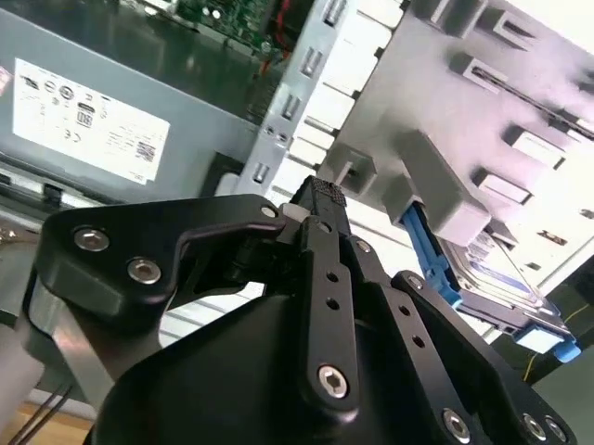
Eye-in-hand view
Q: In the actual world, the spot at (148,274) is how far from the spot at (105,167) in cm? No need to be exact.
A: 16
Q: Compared to the spot at (148,274), how much farther from the lens is the spot at (168,135) in cm? No need to be exact.
A: 12
Q: farther from camera: the spot at (187,41) than the spot at (344,90)?
A: no
Q: Pick the nearer of the spot at (327,328) and the spot at (105,167).
A: spot at (327,328)
Q: Give an estimate of the distance between the spot at (168,135) and the spot at (187,41). Use cm. No need to be exact.
A: 11
Q: What is the distance between the camera and the spot at (216,266) in cm? No need to be exact.
A: 11
Q: How far apart, point to point, are the spot at (327,328) and the spot at (216,266) in cm? No need to be exact.
A: 4
